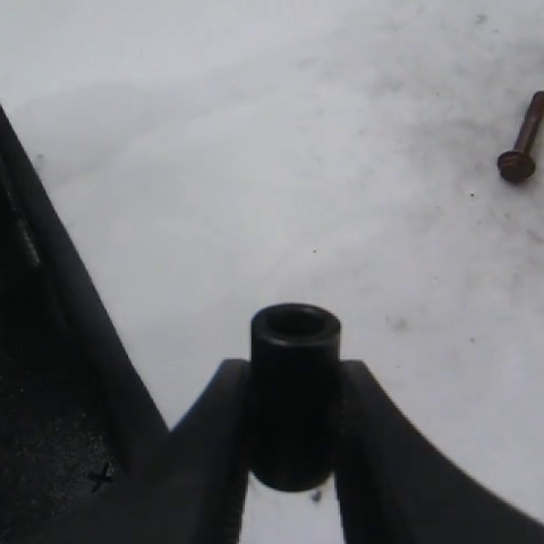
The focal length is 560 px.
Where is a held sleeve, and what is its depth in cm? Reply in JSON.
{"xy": [295, 391], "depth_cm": 10.5}
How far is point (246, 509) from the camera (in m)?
0.244
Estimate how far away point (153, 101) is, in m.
0.414
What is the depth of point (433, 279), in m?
0.294
